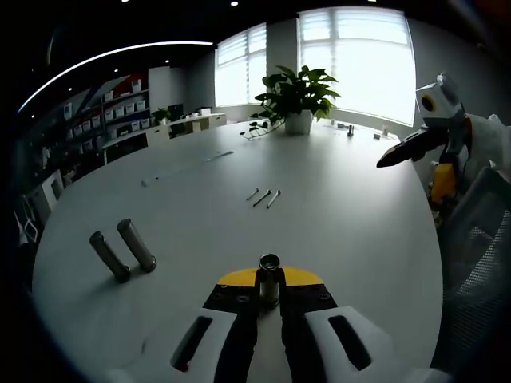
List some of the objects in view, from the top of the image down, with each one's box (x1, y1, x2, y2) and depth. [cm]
1. green potted plant: [249, 65, 340, 135], 67.2 cm
2. green potted plant: [151, 108, 170, 125], 246.5 cm
3. white cabinet: [209, 114, 227, 128], 290.4 cm
4. white cabinet: [145, 125, 169, 147], 223.0 cm

